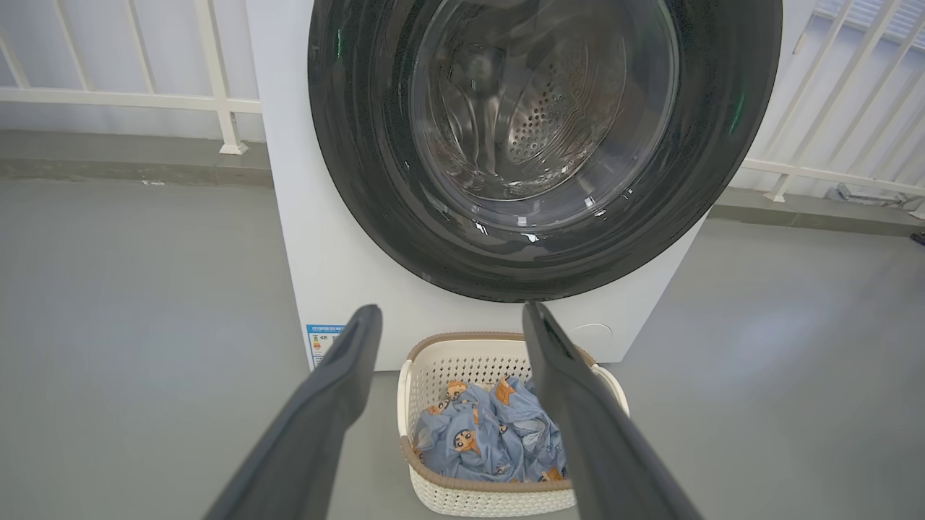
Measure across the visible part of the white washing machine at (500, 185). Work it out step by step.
Real span ≈ 52.7 cm
Edge pixels: (275, 185), (725, 185)
Span in the image = 725 - 275 = 450 px
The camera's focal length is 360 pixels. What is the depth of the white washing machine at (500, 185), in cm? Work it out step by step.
Depth = focal length × real span / span in the image = 360 × 52.7 / 450 = 42.2 cm
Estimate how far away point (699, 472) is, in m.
0.548
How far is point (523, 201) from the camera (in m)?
0.496
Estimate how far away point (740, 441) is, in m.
0.606
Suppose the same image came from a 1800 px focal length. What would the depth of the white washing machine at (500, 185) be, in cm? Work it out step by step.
Depth = focal length × real span / span in the image = 1800 × 52.7 / 450 = 210.8 cm
